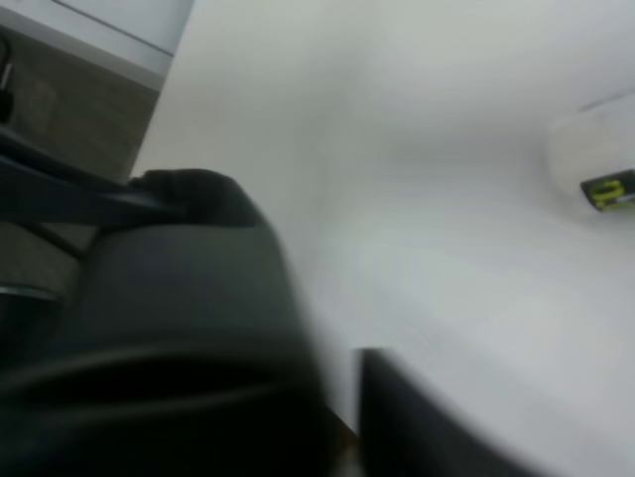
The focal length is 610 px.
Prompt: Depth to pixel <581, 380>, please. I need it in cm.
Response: The depth is 34.6 centimetres.

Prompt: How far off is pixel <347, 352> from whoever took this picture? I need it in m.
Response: 0.478 metres.

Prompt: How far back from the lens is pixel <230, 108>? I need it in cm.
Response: 67.7 centimetres from the camera.

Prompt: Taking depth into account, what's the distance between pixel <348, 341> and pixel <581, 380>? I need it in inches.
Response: Approximately 7.2 inches.

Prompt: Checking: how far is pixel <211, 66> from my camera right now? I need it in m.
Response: Depth: 0.728 metres.

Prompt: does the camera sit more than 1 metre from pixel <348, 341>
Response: no

